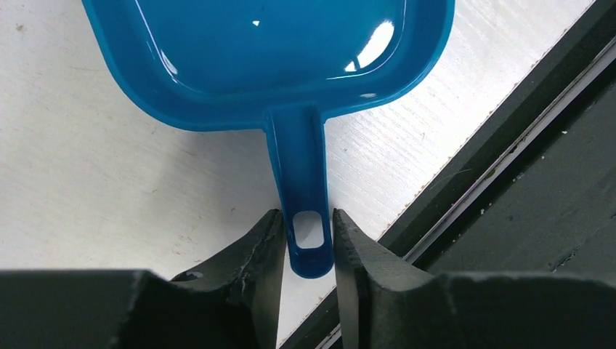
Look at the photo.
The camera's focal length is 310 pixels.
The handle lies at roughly 11.4 centimetres from the camera.
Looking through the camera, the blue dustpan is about 12.4 centimetres away.
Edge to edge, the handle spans 1.9 centimetres.
